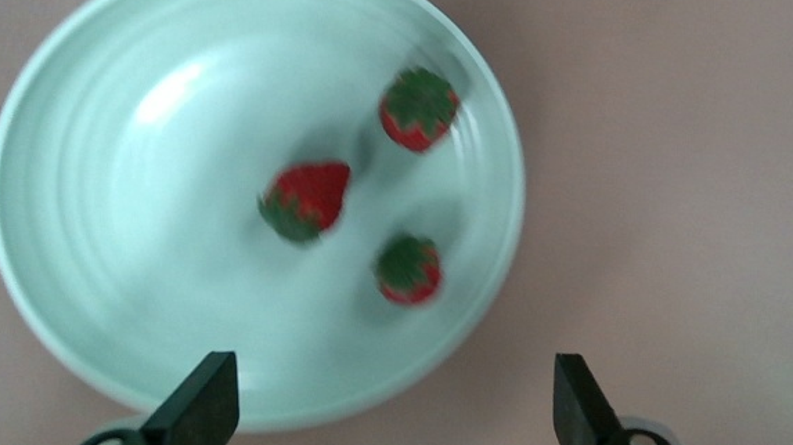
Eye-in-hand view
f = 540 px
<question>my fingertips and the red strawberry at pixel column 299, row 205: how far apart? [inches] Use a full sentence.</question>
<answer>The gap from the gripper tips to the red strawberry at pixel column 299, row 205 is around 2.9 inches.</answer>
<question>Could you estimate how far the pale mint-green plate at pixel column 223, row 67 is from the fingertips of the gripper? [inches] Use a full sentence.</question>
<answer>From the end effector fingertips to the pale mint-green plate at pixel column 223, row 67 it is 5.1 inches.</answer>
